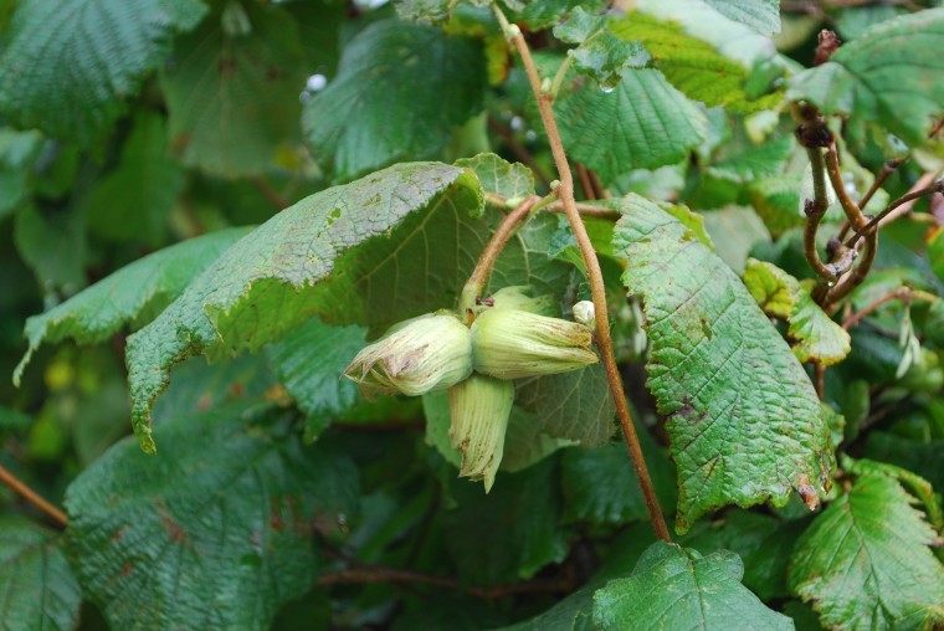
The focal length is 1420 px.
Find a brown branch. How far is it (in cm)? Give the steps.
Position in the image: (593, 275)
Edge pixels: (496, 6), (663, 539)
Size in the image = √((663 - 496)² + (539 - 6)²) = 559 px
Real size ≈ 14.2 cm
Depth = focal length · real size / size in the image = 1420 · 14.2 / 559 = 36.1 cm
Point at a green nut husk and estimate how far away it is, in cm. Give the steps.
Position in the image: (415, 358)
Edge pixels: (348, 378), (471, 340)
Size in the image = √((471 - 348)² + (378 - 340)²) = 129 px
Real size ≈ 3.2 cm
Depth = focal length · real size / size in the image = 1420 · 3.2 / 129 = 35.2 cm
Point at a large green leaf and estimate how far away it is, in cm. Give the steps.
Position in the image: (312, 255)
Edge pixels: (128, 364), (481, 195)
Size in the image = √((481 - 128)² + (364 - 195)²) = 391 px
Real size ≈ 10.2 cm
Depth = focal length · real size / size in the image = 1420 · 10.2 / 391 = 37.0 cm
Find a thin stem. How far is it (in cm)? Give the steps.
Position in the image: (437, 580)
Edge pixels: (321, 575), (571, 590)
Size in the image = √((571 - 321)² + (590 - 575)²) = 250 px
Real size ≈ 9.6 cm
Depth = focal length · real size / size in the image = 1420 · 9.6 / 250 = 54.5 cm
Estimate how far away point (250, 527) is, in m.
0.487
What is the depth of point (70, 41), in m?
0.550
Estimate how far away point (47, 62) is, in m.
0.548
